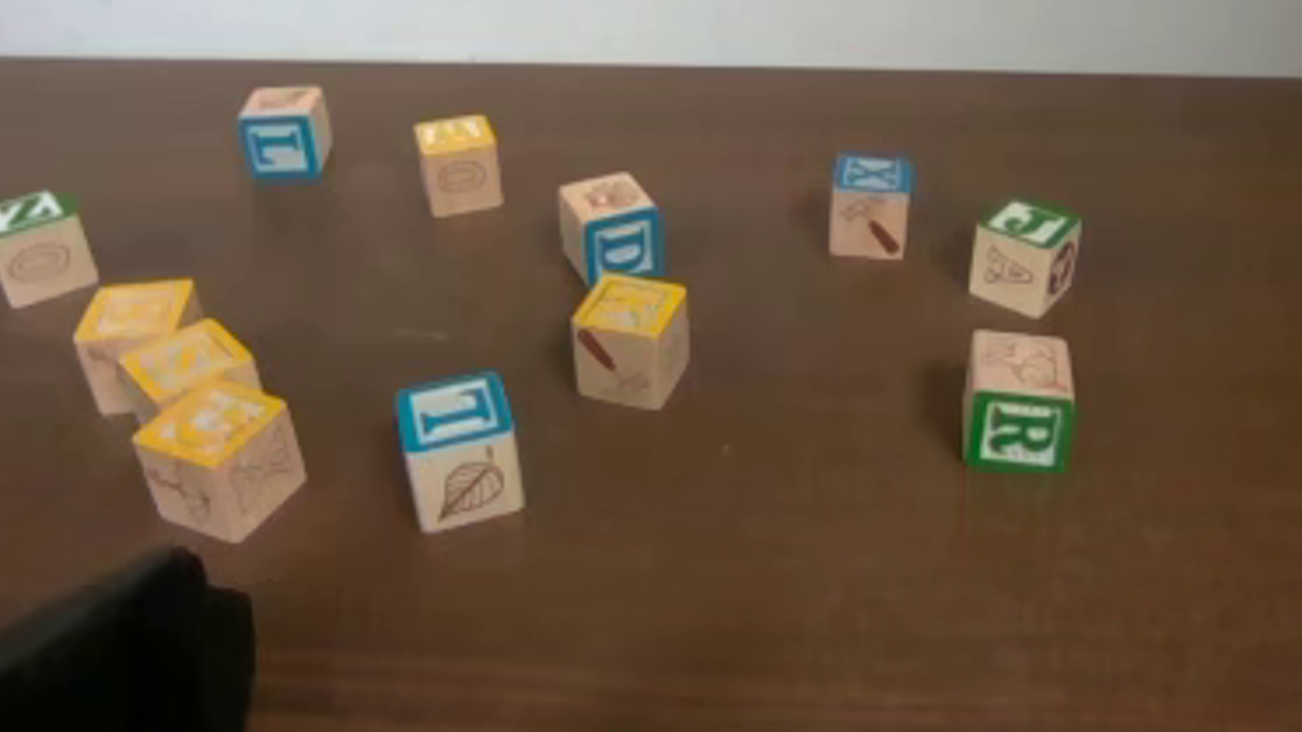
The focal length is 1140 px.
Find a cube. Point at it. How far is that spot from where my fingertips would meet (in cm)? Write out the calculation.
Where the fingertips would meet: at (771, 620), depth ≈ 9.5 cm
Cube: at (453, 415), depth ≈ 32.4 cm
Ahead = object depth - fingertip depth = 32.4 - 9.5 = 22.9 cm
Right of the fingertips ≈ -9.1 cm
Down from the fingertips ≈ 2.6 cm
Total distance = √(ahead² + right² + down²) = √(22.9² + (-9.1)² + 2.6²) = 24.8 cm
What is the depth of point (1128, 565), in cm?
32.1
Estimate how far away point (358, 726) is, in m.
0.273
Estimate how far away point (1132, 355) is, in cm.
40.8
